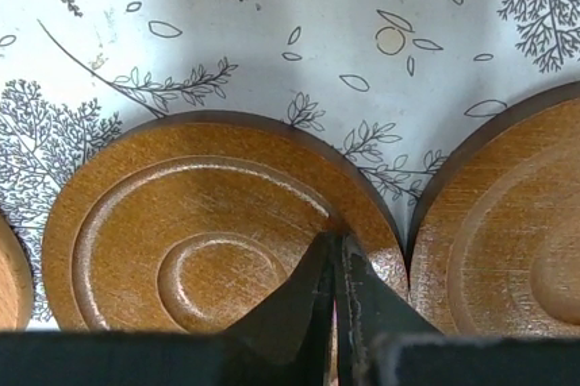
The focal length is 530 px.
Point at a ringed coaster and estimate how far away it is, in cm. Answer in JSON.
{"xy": [188, 220], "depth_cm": 14.8}
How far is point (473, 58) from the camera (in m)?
0.136
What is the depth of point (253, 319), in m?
0.086
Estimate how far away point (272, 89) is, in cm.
14.2
